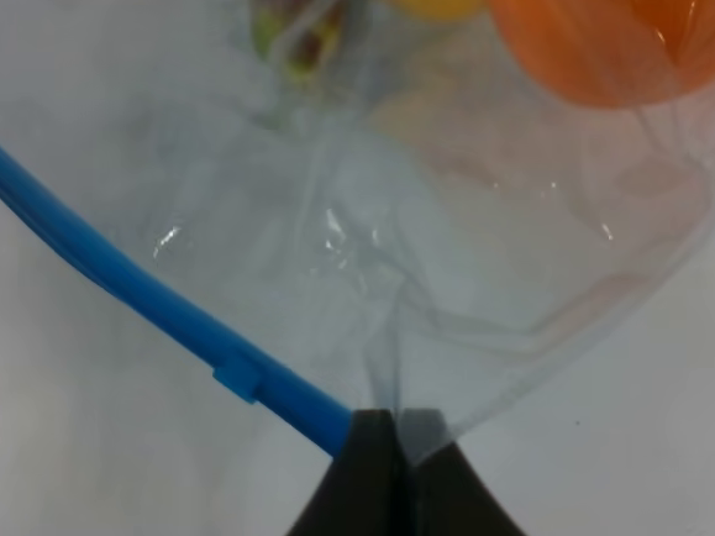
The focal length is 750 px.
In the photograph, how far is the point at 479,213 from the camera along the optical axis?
261 mm

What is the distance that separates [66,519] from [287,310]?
0.616 ft

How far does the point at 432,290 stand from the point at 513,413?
0.05 metres

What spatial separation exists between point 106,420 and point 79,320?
53 millimetres

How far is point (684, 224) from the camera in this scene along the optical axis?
22.1 cm

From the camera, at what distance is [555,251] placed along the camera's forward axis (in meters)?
0.24

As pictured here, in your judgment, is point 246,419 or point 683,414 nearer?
point 683,414

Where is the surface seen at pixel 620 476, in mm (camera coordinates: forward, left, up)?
(219, -77, -61)

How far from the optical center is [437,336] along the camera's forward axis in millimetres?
261

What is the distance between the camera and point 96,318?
38.1 centimetres

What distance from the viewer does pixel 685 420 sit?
20.9 cm

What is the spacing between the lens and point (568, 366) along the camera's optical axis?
0.23 metres

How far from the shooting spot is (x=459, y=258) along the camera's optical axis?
26.2 centimetres

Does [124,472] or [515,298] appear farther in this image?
[124,472]

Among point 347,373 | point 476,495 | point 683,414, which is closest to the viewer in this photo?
point 476,495

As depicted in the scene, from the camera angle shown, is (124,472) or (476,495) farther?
(124,472)

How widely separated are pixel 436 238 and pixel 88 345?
0.21 m

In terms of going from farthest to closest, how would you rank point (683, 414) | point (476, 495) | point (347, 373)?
point (347, 373) → point (683, 414) → point (476, 495)

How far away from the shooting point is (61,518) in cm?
38.8

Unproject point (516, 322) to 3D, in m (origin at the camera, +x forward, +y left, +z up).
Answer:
(0.247, -0.053, -0.018)

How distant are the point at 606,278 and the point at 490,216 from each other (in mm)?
46

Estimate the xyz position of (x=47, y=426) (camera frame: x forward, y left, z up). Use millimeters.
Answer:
(399, 161, -83)

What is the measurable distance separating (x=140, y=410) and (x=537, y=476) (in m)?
0.20
